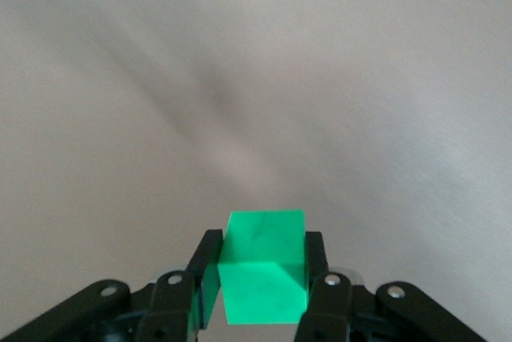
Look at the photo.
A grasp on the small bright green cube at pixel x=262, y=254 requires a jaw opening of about 0.032 m.
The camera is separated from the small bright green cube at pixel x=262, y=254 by 0.136 m.
